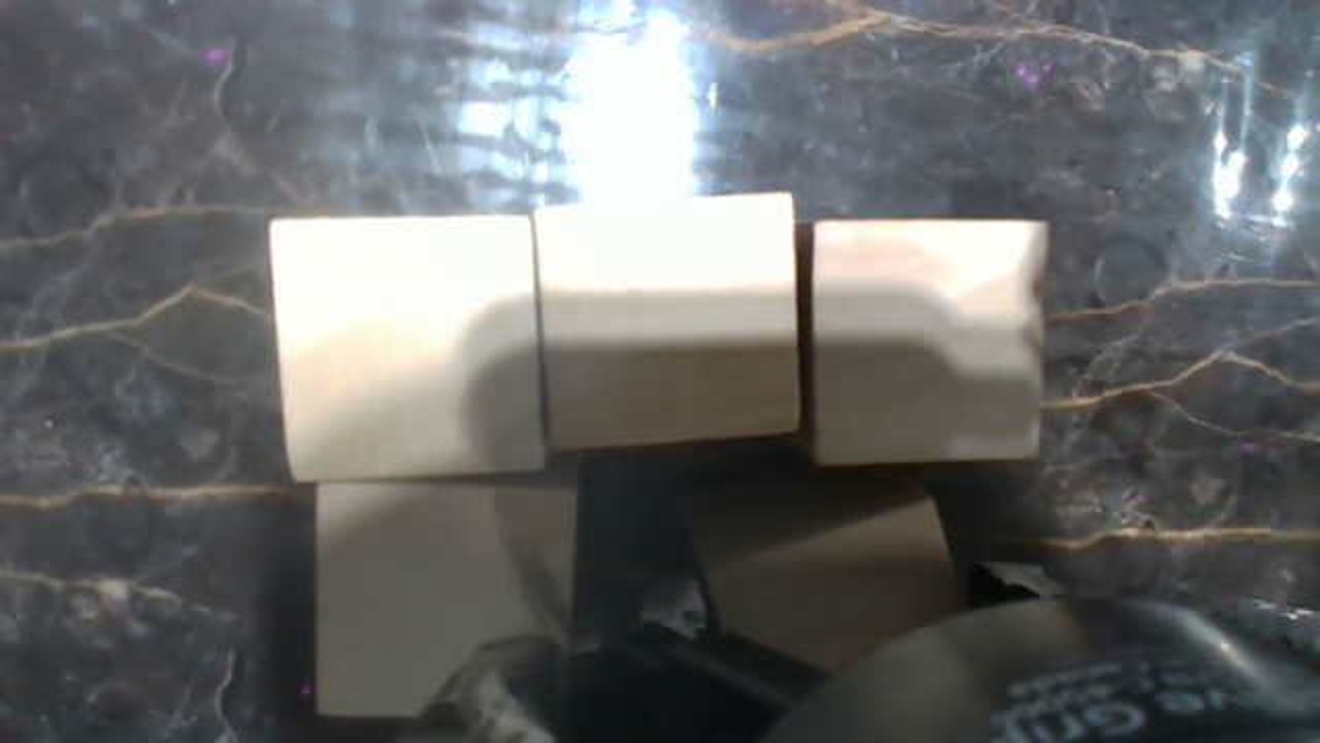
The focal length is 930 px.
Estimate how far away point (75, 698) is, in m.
0.231
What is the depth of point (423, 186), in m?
0.221
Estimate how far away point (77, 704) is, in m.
0.231
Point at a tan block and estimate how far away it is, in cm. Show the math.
Pixel: (922, 285)
Opposite edges: (929, 221), (929, 461)
Apparent size = 461 − 221 = 240 px
Real size ≈ 4.8 cm
Depth = focal length × real size ÷ apparent size = 930 × 4.8 ÷ 240 = 18.6 cm
